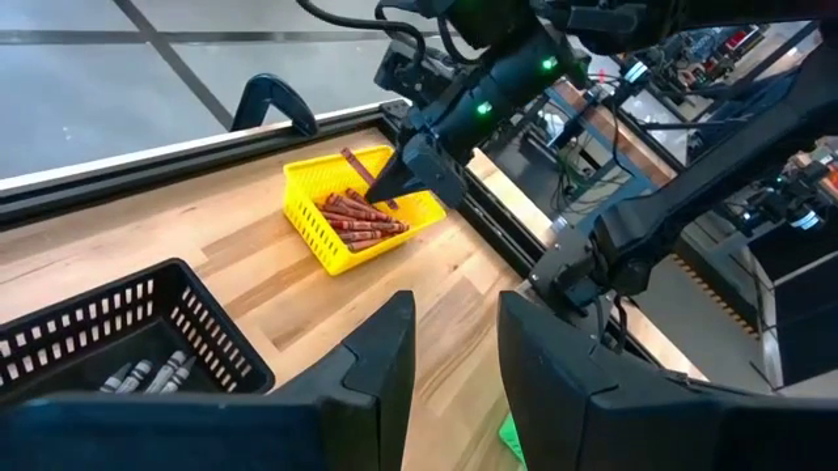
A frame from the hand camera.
1. what's the in-plane offset to the grey crayon seen at (114, 381) from the tool tip's line
Measure in centimetres. Format: JSON Positive means left and up.
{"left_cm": 21, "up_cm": -12}
2. wrist cam: the grey-blue crayon seen at (178, 357) above or below the jaws' center line, how far
Measure in centimetres. Format: JSON Use signs: + is up.
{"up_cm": -12}
3. does the gripper need to shift right to line up with the yellow bin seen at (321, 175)
Format: JSON
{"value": false}
4. What's the depth to the yellow bin (centimetres)? Format: JSON
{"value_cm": 44}
